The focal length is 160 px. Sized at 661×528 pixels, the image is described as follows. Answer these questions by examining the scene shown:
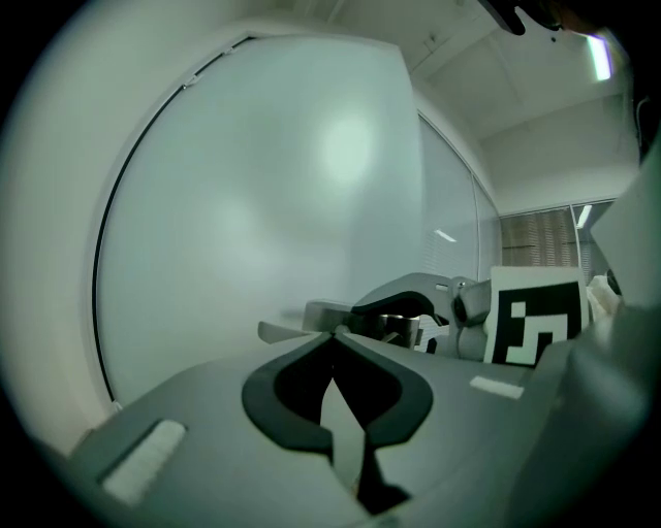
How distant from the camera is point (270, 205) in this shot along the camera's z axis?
419 mm

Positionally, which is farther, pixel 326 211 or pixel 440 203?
pixel 440 203

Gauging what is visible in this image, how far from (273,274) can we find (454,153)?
1657 mm

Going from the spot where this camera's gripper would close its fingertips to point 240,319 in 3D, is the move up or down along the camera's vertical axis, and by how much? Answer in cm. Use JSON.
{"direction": "down", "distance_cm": 10.7}

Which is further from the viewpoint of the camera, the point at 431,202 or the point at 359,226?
the point at 431,202

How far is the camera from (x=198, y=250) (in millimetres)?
341

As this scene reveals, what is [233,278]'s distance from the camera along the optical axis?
0.380 meters

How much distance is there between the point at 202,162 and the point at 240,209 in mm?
199

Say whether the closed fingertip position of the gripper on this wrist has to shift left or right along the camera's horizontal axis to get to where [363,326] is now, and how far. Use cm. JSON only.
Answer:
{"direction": "right", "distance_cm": 2.9}

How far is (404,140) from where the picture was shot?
0.663 metres

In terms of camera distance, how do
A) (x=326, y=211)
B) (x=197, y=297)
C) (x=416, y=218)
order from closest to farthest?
(x=197, y=297) < (x=326, y=211) < (x=416, y=218)

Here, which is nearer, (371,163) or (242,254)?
(242,254)

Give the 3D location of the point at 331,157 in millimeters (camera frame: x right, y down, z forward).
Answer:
(0, -376, 498)

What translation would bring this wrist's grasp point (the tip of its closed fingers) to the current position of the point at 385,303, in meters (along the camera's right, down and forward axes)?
(0.051, -0.008, 0.049)

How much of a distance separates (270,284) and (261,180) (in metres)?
0.304

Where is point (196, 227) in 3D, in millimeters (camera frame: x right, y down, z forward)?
(-360, -92, 337)

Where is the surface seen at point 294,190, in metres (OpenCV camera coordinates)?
(-0.111, -0.220, 0.447)

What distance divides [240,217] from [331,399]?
70.0 centimetres

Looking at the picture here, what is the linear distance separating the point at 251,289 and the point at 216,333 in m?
0.167

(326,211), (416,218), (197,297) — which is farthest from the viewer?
(416,218)

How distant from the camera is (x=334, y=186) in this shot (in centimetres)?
50.2

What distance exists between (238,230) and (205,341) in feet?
1.087

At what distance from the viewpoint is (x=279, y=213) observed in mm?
429

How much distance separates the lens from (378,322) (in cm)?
16.6

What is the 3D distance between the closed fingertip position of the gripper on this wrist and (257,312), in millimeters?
375

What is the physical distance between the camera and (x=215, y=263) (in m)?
0.360

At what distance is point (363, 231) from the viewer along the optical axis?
0.537 m
